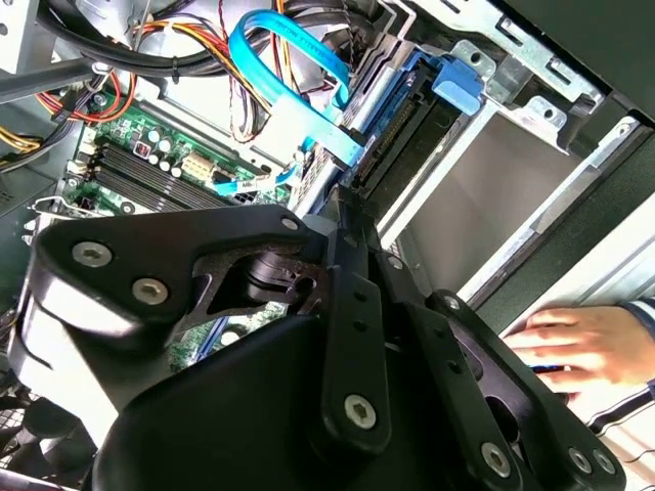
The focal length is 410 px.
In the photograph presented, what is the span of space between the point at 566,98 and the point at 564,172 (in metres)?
0.030

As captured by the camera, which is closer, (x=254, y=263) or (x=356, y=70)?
(x=254, y=263)

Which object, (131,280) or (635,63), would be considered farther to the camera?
(635,63)

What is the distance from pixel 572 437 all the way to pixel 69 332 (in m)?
0.101

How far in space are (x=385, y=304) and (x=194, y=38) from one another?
0.191m

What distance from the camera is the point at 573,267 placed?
16.3cm

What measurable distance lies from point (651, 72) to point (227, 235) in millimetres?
141

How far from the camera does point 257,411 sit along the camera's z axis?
2.52 inches

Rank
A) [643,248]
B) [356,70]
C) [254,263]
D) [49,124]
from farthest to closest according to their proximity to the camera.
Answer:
[643,248]
[49,124]
[356,70]
[254,263]

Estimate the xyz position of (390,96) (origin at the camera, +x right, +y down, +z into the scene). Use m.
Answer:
(0.025, -0.057, 0.157)

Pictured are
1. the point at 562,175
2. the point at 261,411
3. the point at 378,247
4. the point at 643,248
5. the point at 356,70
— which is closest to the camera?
the point at 261,411

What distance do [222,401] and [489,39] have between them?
142mm

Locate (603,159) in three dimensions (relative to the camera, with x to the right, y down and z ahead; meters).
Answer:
(0.102, -0.031, 0.148)

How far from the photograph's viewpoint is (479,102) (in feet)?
0.459

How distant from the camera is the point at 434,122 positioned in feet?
0.508

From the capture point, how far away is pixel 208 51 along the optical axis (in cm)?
21.9

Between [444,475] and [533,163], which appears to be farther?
[533,163]

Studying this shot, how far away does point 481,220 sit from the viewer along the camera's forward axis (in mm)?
215

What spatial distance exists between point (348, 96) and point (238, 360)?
0.567 ft

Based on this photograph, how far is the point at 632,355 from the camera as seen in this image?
1.176 ft

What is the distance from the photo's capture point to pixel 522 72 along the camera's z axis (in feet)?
0.485

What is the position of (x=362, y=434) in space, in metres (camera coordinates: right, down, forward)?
(0.006, 0.029, 0.060)

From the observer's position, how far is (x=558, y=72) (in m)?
0.132
